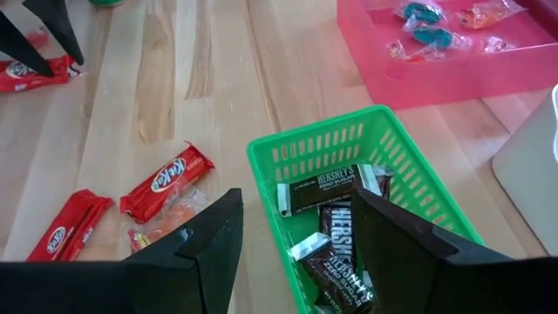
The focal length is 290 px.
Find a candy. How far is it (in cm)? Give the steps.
Pixel: (190, 165)
Edge pixels: (128, 214), (202, 154)
Span in the image = sqrt((202 - 128)^2 + (214 - 154)^2) = 95 px
Real span: about 7.5 cm
Depth = focal length * real span / span in the image = 290 * 7.5 / 95 = 22.9 cm
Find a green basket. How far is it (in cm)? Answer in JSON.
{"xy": [363, 136], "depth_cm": 23.0}
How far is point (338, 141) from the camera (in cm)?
22.6
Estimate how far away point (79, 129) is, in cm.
28.4
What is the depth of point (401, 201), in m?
0.21
